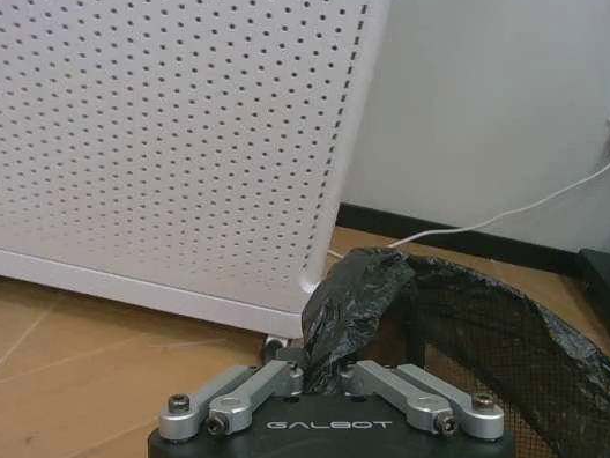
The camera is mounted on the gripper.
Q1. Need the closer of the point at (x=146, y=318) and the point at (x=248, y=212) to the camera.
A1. point at (x=248, y=212)

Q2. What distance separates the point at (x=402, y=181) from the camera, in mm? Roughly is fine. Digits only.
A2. 1030

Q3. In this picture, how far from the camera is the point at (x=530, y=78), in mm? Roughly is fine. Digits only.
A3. 912

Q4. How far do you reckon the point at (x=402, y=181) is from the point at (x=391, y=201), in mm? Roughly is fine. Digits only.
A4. 55

